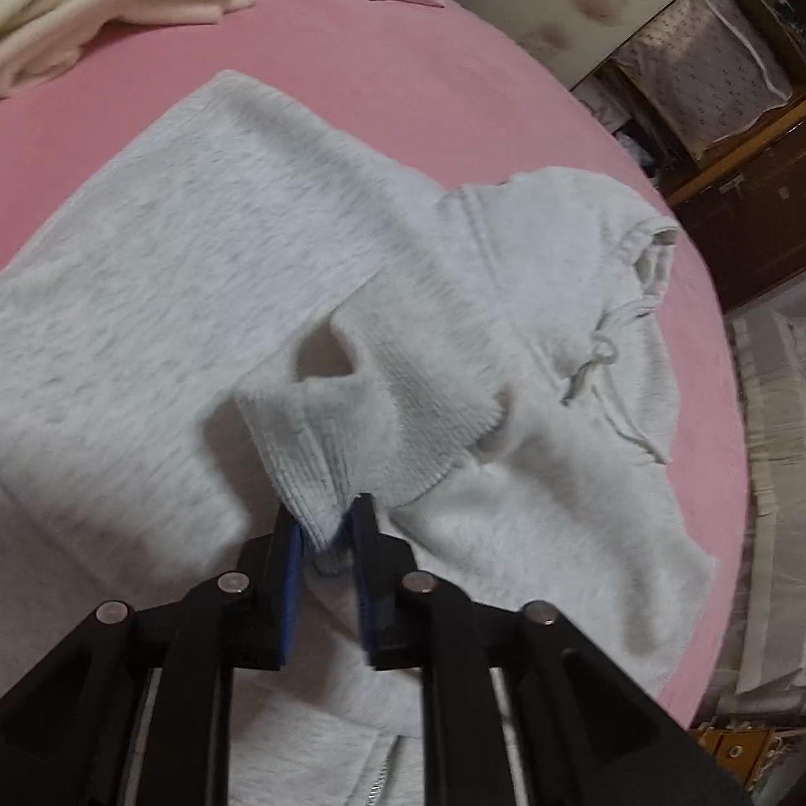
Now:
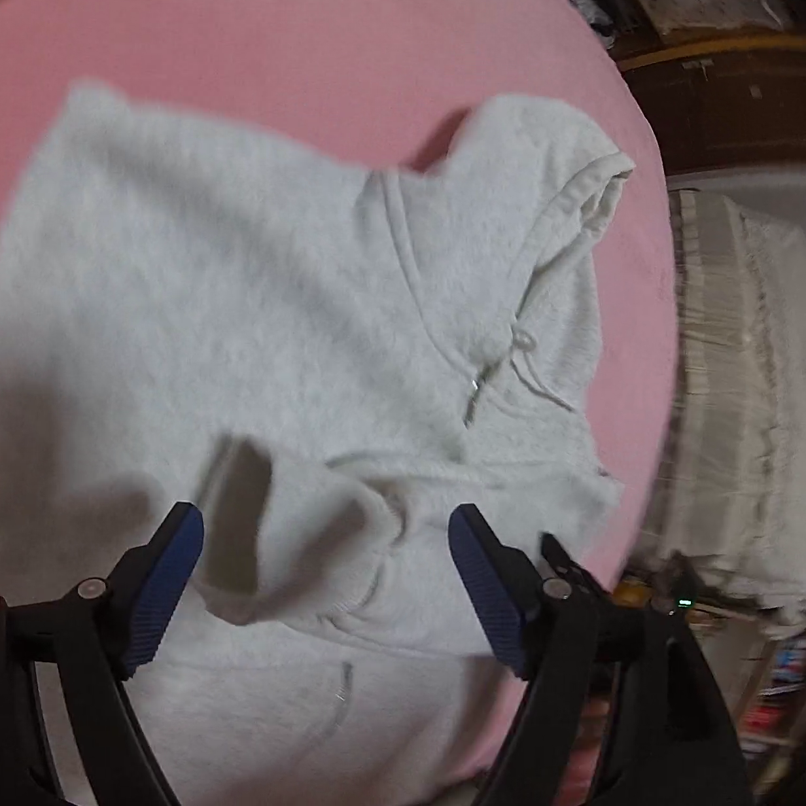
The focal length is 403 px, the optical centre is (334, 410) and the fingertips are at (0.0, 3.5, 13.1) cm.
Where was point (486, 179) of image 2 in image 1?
[549, 213]
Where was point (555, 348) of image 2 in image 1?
[635, 396]
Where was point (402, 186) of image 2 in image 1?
[475, 189]
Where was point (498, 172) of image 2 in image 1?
[560, 216]
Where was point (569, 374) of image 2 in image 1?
[651, 420]
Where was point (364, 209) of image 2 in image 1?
[444, 204]
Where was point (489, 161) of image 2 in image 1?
[549, 196]
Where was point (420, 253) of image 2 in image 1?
[496, 245]
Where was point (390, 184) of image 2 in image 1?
[465, 188]
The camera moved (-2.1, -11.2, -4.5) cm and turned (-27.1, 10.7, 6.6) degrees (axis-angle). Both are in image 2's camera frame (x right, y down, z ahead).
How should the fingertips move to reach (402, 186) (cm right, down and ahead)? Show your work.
In image 1: (475, 189)
Lens distortion: large, but it mostly cancels out here
Without the rotation = (475, 189) rotated by (27.1, -10.7, -6.6) degrees = (394, -177)
Shift in y = -177 - 186 = -363 px
Pixels from centre = -177 - 410 = -587 px
Depth = (focal length * move down - pixels from centre * move ahead) / shift = (403 * (-11.2) - (-587) * (-4.5)) / (-363) = (-4513.6 - 2641.5) / (-363) = -7155.1 / (-363) = 19.7 cm
Right of the camera: about 3.8 cm
Down from the camera: about -12.5 cm
Offset = (right, down, depth) - fingertips = (3.8, -12.5, 19.7) - (0.0, 3.5, 13.1) = (3.8, -16.0, 6.6) cm
Would the fingertips close on that exact spot? no
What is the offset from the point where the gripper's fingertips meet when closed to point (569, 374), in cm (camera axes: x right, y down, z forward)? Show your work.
In image 1: (651, 420)
Lens distortion: large, but it mostly cancels out here
Without the rotation = (651, 420) rotated by (27.1, -10.7, -6.6) degrees = (561, 193)
Shift in y = 193 - 374 = -181 px
Pixels from centre = 193 - 410 = -217 px
Depth = (focal length * move down - pixels from centre * move ahead) / shift = (403 * (-11.2) - (-217) * (-4.5)) / (-181) = (-4513.6 - 976.5) / (-181) = -5490.1 / (-181) = 30.3 cm
Right of the camera: about 20.1 cm
Down from the camera: about -3.1 cm
Offset = (right, down, depth) - fingertips = (20.1, -3.1, 30.3) - (0.0, 3.5, 13.1) = (20.1, -6.6, 17.2) cm
Would the fingertips close on that exact spot? no
